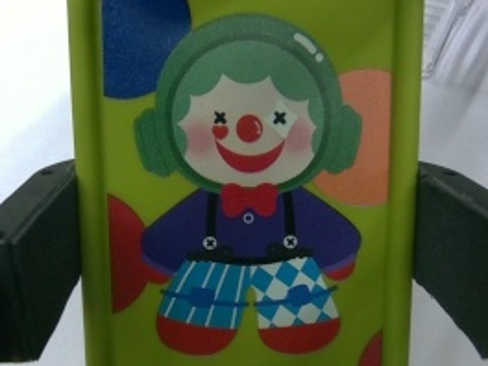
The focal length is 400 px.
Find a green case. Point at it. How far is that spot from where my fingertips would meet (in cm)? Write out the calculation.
Where the fingertips would meet: pixel (243, 180), depth ≈ 11.4 cm
Green case: pixel (244, 56), depth ≈ 7.7 cm
Forward = object depth - fingertip depth = 7.7 - 11.4 = -3.7 cm
Right of the fingertips ≈ -0.3 cm
Down from the fingertips ≈ -2.6 cm
Distance = sqrt(forward^2 + right^2 + down^2) = sqrt((-3.7)^2 + (-0.3)^2 + (-2.6)^2) = 4.5 cm
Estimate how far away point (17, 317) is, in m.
0.06
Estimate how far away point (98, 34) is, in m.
0.08
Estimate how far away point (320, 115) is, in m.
0.08
